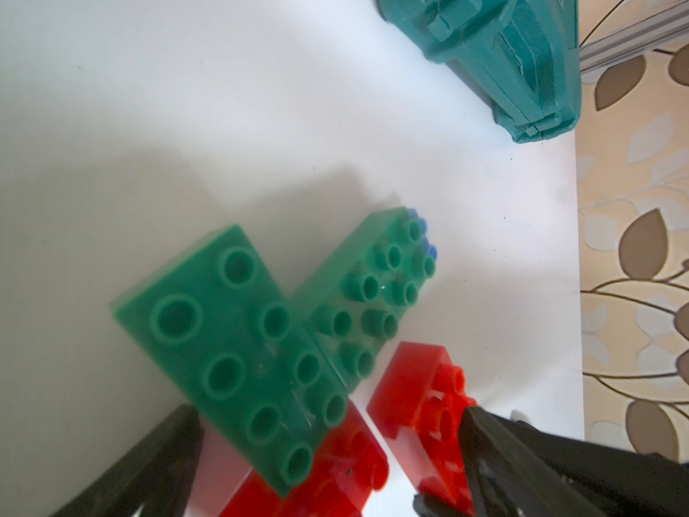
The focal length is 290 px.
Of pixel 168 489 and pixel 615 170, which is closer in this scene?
pixel 168 489

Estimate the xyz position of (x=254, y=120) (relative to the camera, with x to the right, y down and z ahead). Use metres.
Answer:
(-0.035, -0.050, 0.110)

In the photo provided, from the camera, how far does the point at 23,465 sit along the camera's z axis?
2.70 inches

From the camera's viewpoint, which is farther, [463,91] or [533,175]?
[533,175]

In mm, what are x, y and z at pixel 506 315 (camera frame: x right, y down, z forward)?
(154, 51, 284)

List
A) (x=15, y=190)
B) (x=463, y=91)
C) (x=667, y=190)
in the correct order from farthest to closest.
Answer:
1. (x=667, y=190)
2. (x=463, y=91)
3. (x=15, y=190)

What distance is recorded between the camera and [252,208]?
0.110 m

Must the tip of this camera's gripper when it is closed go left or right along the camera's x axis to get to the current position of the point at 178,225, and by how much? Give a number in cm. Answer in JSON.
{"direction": "left", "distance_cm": 5.1}

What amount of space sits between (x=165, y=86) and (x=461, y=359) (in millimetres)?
232

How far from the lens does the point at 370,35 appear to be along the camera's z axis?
0.160 m

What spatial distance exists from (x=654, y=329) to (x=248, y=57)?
68.6 centimetres

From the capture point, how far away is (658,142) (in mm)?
496

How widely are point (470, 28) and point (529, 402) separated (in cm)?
33.3

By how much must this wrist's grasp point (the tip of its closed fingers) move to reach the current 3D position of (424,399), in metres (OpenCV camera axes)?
(0.033, -0.002, 0.012)

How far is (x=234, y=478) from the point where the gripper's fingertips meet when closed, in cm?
4.6

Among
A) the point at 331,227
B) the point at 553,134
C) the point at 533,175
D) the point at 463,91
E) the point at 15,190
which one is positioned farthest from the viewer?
the point at 533,175

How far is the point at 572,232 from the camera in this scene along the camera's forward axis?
1.578 feet

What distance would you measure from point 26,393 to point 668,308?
725 mm

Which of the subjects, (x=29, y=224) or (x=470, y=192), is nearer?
(x=29, y=224)

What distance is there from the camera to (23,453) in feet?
0.225

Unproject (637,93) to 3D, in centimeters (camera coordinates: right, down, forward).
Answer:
(49.9, -26.5, 51.6)

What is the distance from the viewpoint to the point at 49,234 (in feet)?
0.237

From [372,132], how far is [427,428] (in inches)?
5.25

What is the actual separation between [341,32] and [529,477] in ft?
0.578

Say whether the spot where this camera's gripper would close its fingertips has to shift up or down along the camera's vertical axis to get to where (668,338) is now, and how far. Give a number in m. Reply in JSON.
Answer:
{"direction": "down", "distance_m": 0.068}

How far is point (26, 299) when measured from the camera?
0.069m

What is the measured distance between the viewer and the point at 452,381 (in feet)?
0.367
